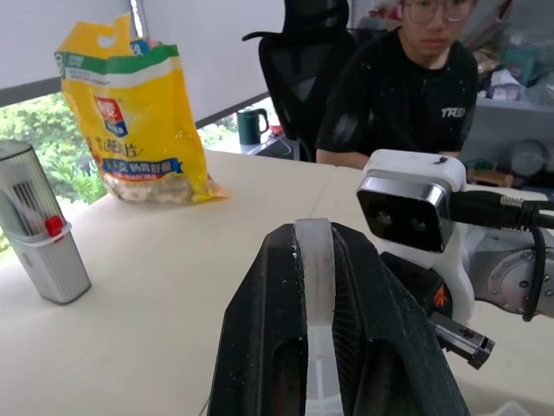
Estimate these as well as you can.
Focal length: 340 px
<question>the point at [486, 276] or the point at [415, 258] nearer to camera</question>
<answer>The point at [415, 258] is closer.</answer>
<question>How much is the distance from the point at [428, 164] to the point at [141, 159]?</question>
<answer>463 mm or so.</answer>
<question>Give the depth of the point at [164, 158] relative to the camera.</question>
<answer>Roughly 533 mm from the viewpoint.</answer>
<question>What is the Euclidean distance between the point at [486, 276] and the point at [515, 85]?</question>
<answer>Somewhere around 1431 mm.</answer>
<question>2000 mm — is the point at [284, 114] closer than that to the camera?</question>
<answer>yes</answer>
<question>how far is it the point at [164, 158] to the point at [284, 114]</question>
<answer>My estimate is 653 mm.</answer>
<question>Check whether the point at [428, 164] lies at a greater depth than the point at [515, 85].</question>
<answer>no</answer>
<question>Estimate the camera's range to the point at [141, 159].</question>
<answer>Roughly 524 mm.</answer>
